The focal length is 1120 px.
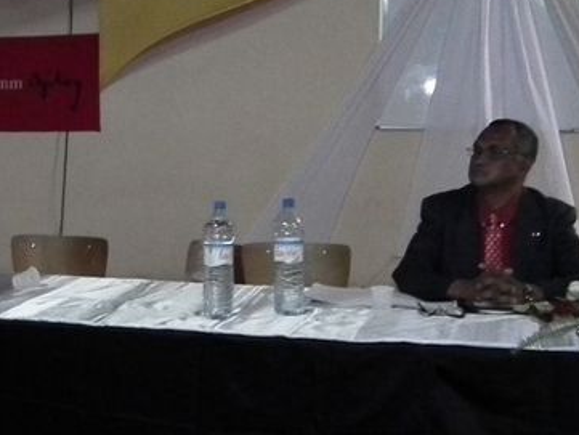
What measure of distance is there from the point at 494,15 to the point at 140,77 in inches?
76.8

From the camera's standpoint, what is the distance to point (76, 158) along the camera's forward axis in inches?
197

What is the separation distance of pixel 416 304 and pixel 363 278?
5.90ft

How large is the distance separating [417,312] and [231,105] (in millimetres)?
2283

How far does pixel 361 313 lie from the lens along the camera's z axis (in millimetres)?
2644

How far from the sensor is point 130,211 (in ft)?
16.2

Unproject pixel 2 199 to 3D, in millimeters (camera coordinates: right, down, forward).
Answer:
(-1332, -82, 5073)

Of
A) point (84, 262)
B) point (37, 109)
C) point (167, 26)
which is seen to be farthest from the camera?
point (37, 109)

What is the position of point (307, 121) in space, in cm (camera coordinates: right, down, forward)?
(7, -40, 472)

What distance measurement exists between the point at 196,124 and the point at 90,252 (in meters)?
1.24

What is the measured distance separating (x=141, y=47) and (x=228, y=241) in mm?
833

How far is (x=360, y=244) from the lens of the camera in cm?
465

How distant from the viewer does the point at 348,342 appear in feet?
7.77

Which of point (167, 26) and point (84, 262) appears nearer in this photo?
point (167, 26)

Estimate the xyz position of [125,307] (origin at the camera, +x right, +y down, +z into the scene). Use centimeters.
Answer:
(-39, 21, 264)

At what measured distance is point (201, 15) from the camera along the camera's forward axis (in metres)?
3.18

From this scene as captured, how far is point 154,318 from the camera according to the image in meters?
2.52

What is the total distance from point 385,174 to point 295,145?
1.30 feet

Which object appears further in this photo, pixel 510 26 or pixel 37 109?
pixel 37 109

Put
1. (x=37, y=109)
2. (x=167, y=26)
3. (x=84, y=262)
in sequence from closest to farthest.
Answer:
1. (x=167, y=26)
2. (x=84, y=262)
3. (x=37, y=109)

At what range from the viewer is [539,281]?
2.92 metres

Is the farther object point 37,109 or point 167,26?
point 37,109

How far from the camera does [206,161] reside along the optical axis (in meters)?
4.84
